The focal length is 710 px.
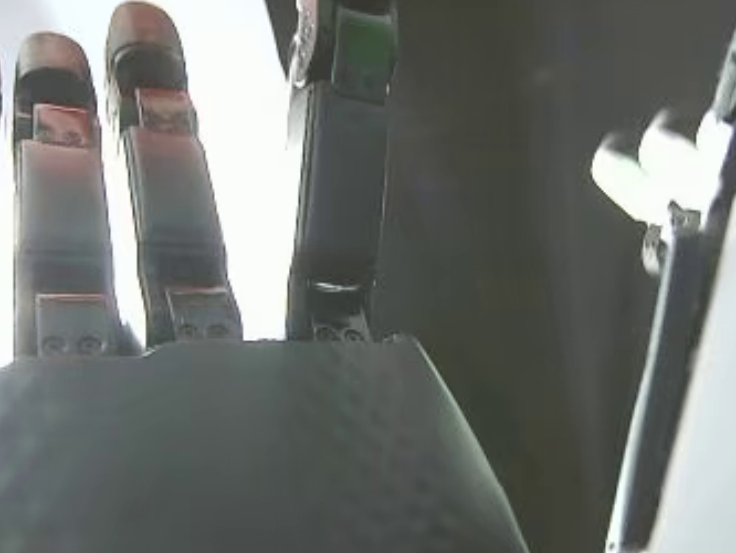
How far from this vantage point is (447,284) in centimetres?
80.1

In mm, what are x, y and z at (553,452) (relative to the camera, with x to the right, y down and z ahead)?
(217, 206, 825)

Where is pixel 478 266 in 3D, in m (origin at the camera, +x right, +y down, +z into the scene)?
(0.120, -0.010, 0.782)

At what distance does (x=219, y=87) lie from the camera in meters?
0.570

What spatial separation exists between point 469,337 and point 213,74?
1.372ft

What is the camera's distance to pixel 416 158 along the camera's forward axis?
758 mm

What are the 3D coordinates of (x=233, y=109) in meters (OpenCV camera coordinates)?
(-0.111, -0.137, 0.582)

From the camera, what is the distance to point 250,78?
23.41 inches

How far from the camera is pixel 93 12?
478 mm

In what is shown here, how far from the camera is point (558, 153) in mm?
709

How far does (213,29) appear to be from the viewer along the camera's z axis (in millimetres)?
560

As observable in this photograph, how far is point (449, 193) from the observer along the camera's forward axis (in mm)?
760

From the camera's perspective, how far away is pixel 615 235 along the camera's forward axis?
718 millimetres
